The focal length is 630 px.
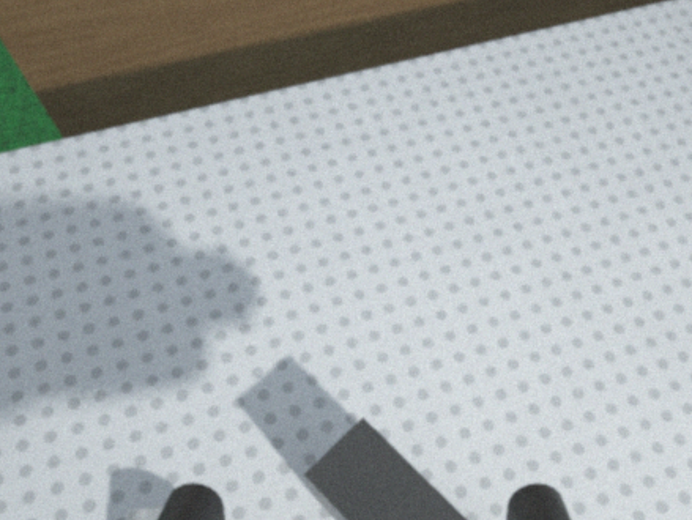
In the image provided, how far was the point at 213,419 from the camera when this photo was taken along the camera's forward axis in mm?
298

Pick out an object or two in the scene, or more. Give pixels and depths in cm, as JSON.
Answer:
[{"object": "block", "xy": [391, 511], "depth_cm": 23.0}]

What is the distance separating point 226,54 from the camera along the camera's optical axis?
68.7 centimetres

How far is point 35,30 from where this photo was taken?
1.972 ft

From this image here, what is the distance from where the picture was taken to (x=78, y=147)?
1.233 feet

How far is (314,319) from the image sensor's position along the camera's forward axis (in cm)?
32.3

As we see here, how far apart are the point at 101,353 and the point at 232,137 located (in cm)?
14.4

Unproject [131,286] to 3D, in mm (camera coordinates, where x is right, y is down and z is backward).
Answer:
(-110, 14, -333)

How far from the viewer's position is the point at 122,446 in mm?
293

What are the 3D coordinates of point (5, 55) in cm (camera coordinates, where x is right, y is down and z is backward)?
(-83.1, -49.7, -163.0)

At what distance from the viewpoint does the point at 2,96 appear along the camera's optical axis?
1.566 meters

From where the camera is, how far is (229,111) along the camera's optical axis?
15.31 inches

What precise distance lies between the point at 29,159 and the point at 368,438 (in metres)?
0.260
